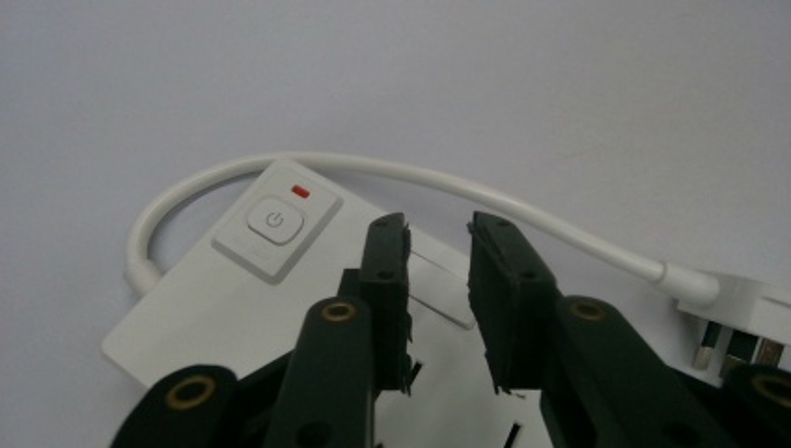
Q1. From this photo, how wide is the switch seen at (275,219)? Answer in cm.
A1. Maybe 1.3 centimetres.

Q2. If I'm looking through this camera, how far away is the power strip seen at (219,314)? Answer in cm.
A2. I'd estimate 12.3 centimetres.

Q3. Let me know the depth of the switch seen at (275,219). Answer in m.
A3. Close to 0.137 metres.

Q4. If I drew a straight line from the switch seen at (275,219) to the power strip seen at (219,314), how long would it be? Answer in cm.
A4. About 3.5 centimetres apart.

